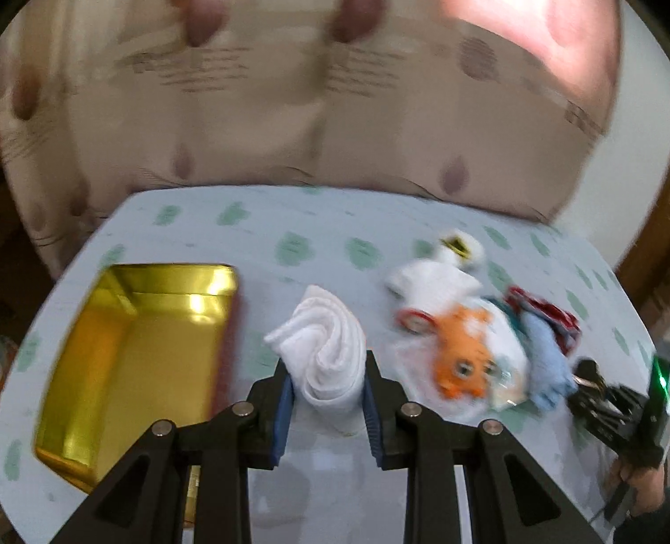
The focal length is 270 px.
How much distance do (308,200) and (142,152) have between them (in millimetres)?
353

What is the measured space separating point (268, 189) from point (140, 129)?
29.2 centimetres

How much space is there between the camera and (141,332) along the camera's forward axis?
0.771ft

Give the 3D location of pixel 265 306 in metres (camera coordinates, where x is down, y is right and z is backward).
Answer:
(0.036, -0.074, -0.282)

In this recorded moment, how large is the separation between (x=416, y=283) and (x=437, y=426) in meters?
0.221

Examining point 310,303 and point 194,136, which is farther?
point 194,136

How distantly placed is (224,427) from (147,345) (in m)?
0.233

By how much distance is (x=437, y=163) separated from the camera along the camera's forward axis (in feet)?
1.432

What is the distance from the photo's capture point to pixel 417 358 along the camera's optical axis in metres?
0.241

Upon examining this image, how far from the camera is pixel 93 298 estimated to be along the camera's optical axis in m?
0.208

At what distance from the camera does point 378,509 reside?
14.4 cm

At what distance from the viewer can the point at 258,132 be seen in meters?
0.396

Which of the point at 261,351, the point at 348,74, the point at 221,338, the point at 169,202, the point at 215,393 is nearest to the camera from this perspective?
the point at 215,393

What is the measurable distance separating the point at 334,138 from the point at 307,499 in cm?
46.5

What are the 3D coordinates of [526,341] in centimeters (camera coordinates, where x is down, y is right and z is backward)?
(7.3, 21.0, -23.6)

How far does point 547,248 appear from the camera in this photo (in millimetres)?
442

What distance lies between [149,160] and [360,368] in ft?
1.813

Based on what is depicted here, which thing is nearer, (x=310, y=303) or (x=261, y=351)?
(x=310, y=303)

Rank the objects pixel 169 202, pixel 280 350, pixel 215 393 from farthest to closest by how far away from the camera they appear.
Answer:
pixel 169 202, pixel 215 393, pixel 280 350

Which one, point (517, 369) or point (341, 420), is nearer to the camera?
point (341, 420)

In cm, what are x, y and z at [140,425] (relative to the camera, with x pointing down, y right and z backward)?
(13.5, -17.1, -16.6)

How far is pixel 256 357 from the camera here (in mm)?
236

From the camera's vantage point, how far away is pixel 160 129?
0.370 m
